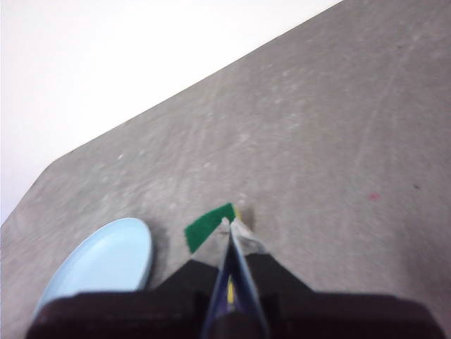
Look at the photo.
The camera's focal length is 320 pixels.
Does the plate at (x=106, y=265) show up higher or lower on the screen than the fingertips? lower
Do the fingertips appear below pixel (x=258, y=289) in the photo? no
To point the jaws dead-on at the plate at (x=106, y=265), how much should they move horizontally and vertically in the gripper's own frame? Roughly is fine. left 18 cm and down 23 cm
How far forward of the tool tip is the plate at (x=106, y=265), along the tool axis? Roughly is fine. about 27 cm
